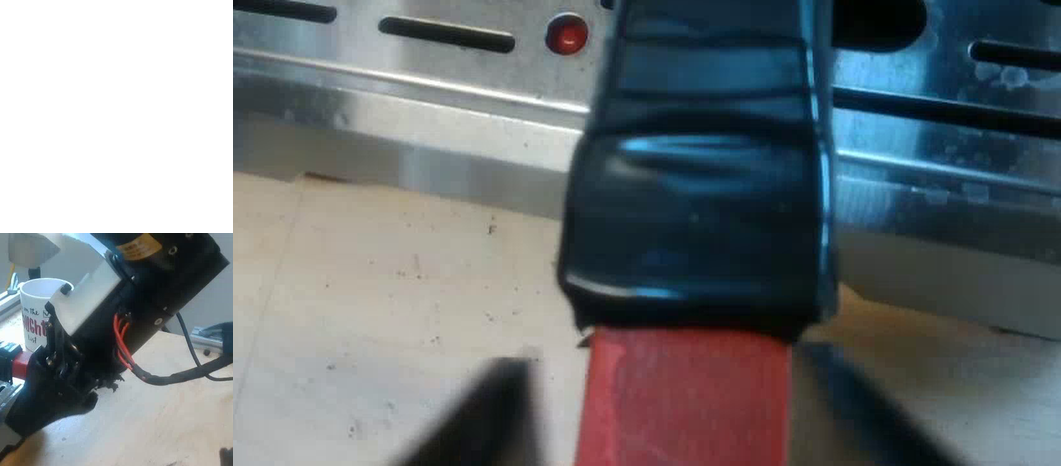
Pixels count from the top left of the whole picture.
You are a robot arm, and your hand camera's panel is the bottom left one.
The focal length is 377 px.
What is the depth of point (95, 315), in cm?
29.3
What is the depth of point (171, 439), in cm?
44.8
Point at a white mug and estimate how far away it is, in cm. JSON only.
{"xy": [35, 314], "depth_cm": 55.5}
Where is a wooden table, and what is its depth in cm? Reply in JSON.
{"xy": [147, 438], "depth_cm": 44.7}
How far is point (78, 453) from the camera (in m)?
0.42
